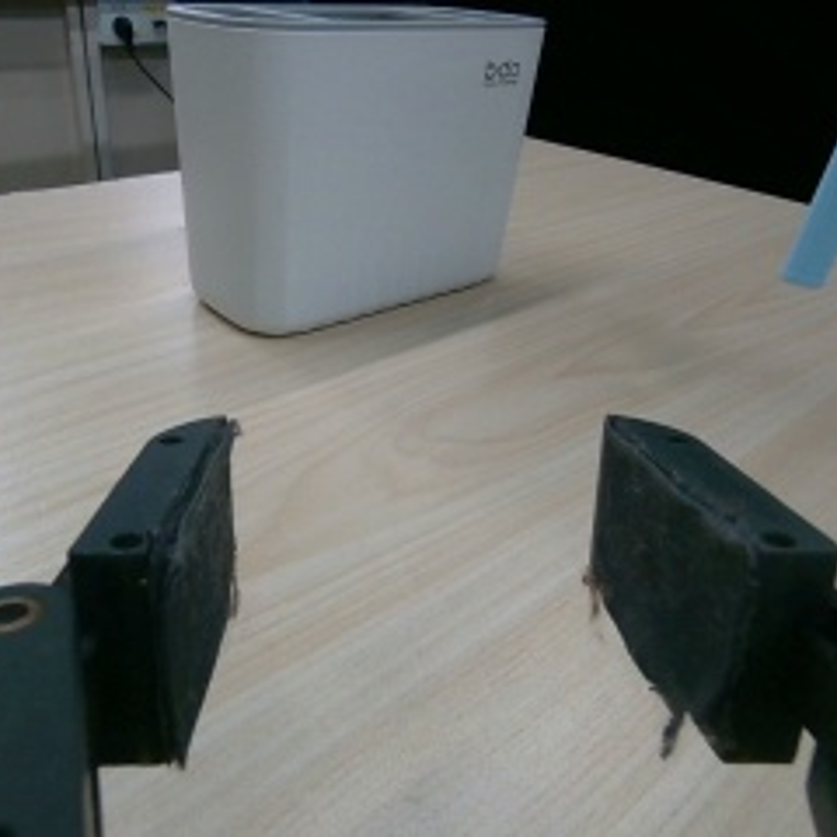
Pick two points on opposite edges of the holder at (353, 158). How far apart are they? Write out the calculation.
True size: about 14.1 cm
Opposite edges: (179, 170), (514, 170)
Size in the image = 514 - 179 = 335 px
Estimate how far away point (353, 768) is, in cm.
14.3
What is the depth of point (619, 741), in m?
0.151
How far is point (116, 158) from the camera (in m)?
1.623
